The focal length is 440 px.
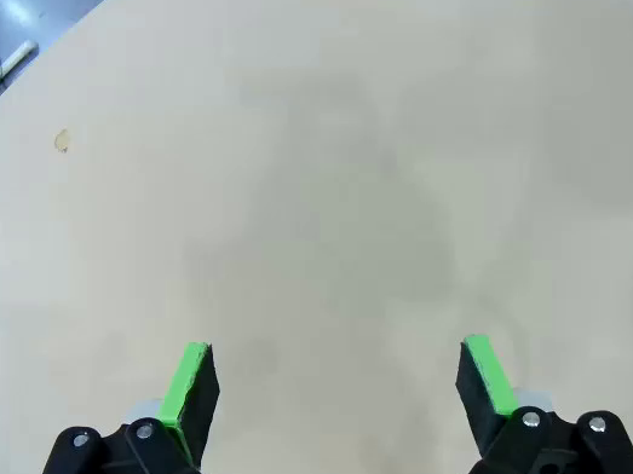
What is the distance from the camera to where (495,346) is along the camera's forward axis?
0.237 metres

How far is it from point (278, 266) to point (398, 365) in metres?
0.092

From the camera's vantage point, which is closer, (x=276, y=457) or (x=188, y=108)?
(x=276, y=457)

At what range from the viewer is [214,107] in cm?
28.0

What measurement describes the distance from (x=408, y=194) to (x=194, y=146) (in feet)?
0.464

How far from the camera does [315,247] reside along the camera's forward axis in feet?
0.852

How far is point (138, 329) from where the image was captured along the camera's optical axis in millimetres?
274

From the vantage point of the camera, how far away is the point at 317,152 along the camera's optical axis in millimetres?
265

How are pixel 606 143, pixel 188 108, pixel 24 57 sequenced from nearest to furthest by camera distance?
pixel 606 143 < pixel 188 108 < pixel 24 57

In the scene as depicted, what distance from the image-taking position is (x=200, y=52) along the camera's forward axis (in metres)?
0.287

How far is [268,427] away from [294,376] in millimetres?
38

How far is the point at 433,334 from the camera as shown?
243 millimetres

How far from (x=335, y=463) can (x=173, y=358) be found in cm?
12.2

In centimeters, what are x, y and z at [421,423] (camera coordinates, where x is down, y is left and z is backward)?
(11.1, -6.1, -23.9)

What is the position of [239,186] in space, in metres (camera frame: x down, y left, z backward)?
(-0.031, 0.049, -0.271)

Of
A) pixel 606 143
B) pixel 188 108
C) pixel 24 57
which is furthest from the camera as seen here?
pixel 24 57

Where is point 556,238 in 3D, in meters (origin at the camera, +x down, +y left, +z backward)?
(0.002, -0.143, -0.237)

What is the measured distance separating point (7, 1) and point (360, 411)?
2.380 metres

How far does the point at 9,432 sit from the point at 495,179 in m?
0.430

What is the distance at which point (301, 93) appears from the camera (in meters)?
0.271

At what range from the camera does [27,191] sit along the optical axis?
30.3cm

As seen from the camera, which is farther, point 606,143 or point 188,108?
point 188,108

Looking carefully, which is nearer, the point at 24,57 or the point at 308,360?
the point at 308,360
